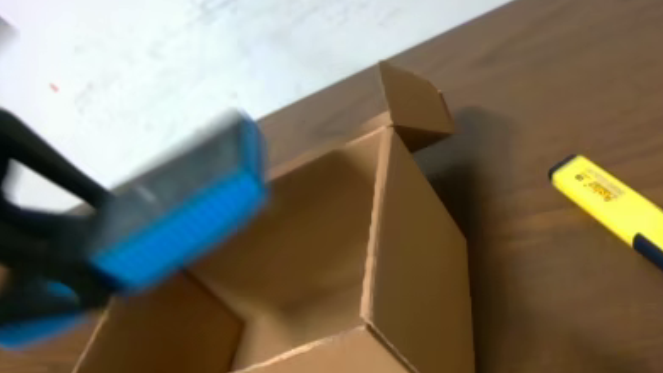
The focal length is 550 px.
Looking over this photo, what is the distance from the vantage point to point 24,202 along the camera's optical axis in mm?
915

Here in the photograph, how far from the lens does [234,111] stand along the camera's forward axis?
0.747m

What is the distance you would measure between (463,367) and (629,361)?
0.249 feet

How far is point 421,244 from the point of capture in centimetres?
27.3

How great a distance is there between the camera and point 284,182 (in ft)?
1.093

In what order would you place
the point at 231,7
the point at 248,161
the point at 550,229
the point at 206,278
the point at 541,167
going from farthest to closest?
the point at 231,7 → the point at 206,278 → the point at 541,167 → the point at 550,229 → the point at 248,161

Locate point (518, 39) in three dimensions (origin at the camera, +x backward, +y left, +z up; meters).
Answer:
(-0.497, -0.172, 0.134)

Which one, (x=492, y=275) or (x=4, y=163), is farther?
(x=492, y=275)

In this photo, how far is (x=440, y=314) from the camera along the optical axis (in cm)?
25.8

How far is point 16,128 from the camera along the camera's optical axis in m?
0.271

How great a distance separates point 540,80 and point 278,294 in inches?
10.32

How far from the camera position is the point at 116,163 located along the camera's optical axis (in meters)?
0.866

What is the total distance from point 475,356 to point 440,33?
42.0 cm

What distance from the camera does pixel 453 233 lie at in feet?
1.076

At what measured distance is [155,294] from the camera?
14.45 inches

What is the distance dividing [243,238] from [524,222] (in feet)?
0.594

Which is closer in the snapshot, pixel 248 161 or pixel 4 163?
pixel 248 161

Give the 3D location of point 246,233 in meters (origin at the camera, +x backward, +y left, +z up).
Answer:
(-0.365, 0.054, -0.031)

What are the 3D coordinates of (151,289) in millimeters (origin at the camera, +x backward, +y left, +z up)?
(-366, 114, -67)

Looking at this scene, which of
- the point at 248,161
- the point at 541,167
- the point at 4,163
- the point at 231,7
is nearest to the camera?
the point at 248,161

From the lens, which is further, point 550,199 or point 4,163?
point 550,199

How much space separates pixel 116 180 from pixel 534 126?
0.692 metres

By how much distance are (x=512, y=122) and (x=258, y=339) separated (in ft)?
0.817
